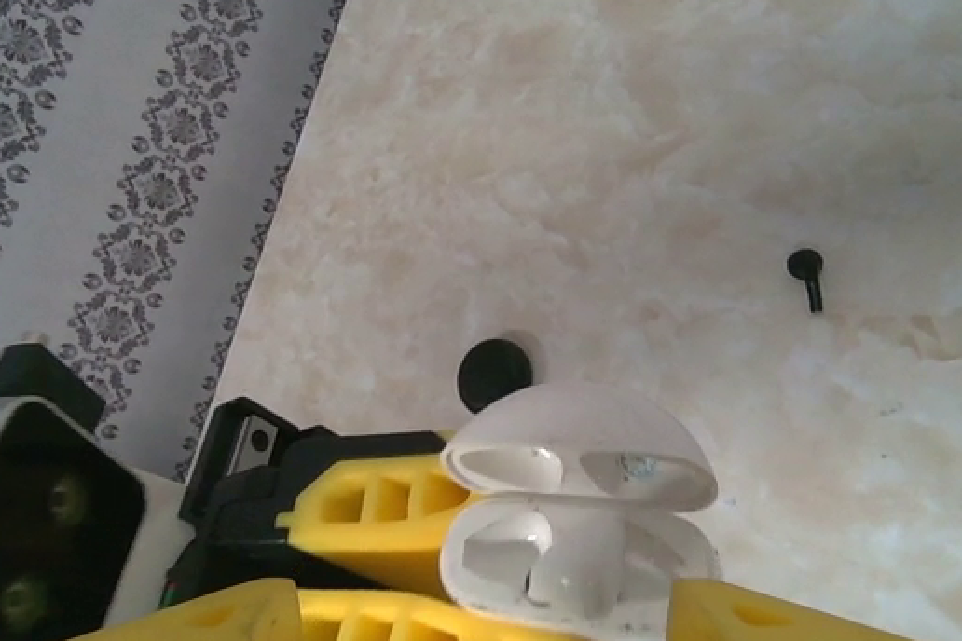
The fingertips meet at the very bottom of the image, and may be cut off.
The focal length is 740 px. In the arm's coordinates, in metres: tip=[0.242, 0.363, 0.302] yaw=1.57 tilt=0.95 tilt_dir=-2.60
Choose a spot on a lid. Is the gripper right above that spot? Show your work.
Lid: at (584, 440)
Where the gripper would land: (594, 606)
Offset right in the image ≈ 0.003 m
Offset up in the image ≈ 0.026 m
Image right, in the arm's axes = (cos(yaw), sin(yaw)) = (cos(1.57), sin(1.57)) = (0.001, 1.000)
Image up, in the arm's axes = (-sin(yaw), cos(yaw)) = (-1.000, 0.001)
Move = offset right × image right + offset up × image up = 0.003 × (0.001, 1.000) + 0.026 × (-1.000, 0.001) = (-0.026, 0.003) m
Goal = tip + move = (0.242, 0.363) + (-0.026, 0.003) = (0.216, 0.366) m
Length of the move = √((-0.026)² + 0.003²) = 0.026 m
Lined up (within 0.02 m)? 0.026 ≥ 0.02, so no
